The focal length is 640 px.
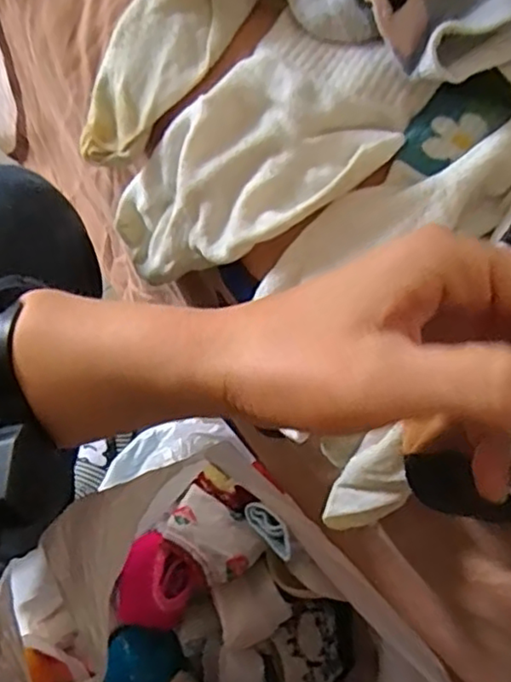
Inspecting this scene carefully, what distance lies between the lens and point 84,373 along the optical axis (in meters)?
0.237

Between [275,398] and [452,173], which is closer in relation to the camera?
[275,398]

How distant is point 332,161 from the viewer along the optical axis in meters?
0.304

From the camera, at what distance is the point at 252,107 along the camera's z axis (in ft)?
1.018

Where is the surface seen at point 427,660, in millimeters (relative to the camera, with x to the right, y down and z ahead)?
(108, 202, 418)

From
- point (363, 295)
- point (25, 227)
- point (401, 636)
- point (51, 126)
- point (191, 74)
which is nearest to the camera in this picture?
point (363, 295)

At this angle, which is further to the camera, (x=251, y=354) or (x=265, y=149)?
(x=265, y=149)

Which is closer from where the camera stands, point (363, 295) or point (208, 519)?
point (363, 295)

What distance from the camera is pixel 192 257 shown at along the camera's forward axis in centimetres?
34.6

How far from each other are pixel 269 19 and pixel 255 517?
431mm

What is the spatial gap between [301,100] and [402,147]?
52mm

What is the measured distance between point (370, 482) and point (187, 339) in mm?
142

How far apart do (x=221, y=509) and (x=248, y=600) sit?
8.3 centimetres

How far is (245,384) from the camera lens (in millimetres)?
206

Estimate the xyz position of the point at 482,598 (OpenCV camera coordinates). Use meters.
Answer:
(0.110, 0.125, 0.322)

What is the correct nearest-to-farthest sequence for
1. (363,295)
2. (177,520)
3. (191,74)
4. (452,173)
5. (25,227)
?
(363,295) < (452,173) < (191,74) < (25,227) < (177,520)

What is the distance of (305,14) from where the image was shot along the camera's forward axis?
0.995 feet

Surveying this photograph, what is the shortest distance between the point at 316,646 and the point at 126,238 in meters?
0.435

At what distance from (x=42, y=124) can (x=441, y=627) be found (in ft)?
1.438

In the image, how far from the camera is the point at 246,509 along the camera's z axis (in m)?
0.605

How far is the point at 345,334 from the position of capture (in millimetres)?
190

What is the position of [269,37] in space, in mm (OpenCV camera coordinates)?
(7, -149, 314)

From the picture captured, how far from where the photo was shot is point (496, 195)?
294 mm
